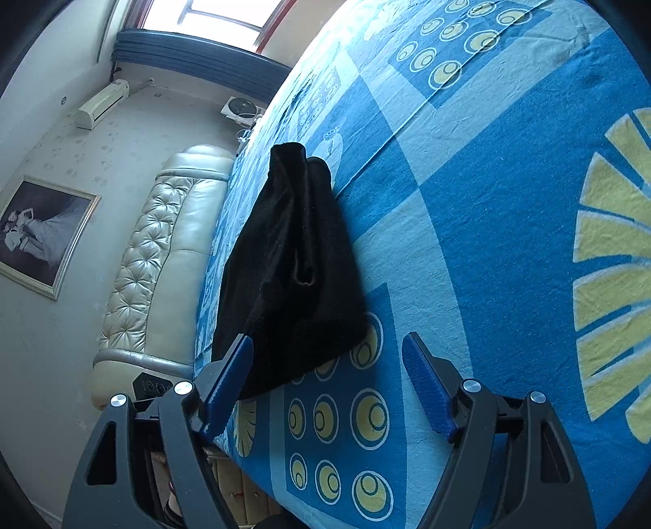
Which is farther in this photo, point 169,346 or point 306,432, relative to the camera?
point 169,346

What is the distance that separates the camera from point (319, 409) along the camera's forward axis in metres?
0.166

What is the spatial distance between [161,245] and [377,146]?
139.9 cm

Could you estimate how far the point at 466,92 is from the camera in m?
0.109

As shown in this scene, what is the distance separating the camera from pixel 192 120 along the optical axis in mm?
2027

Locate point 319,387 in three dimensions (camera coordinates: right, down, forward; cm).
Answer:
(-0.7, 8.6, 17.4)

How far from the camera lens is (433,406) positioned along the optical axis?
0.248 ft

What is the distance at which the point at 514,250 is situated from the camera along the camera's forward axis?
81mm

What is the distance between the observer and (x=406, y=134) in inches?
6.11

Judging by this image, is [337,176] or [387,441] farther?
[337,176]

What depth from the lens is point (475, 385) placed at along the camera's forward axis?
0.230 ft

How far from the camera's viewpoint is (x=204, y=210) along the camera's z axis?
4.438ft

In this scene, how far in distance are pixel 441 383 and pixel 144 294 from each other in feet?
4.477

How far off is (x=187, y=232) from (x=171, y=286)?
0.339 m

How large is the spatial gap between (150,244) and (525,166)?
5.099 ft

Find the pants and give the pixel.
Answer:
(293, 265)

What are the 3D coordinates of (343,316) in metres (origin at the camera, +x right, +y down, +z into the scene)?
(0.008, 0.024, 0.140)

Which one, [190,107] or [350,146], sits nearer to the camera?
[350,146]
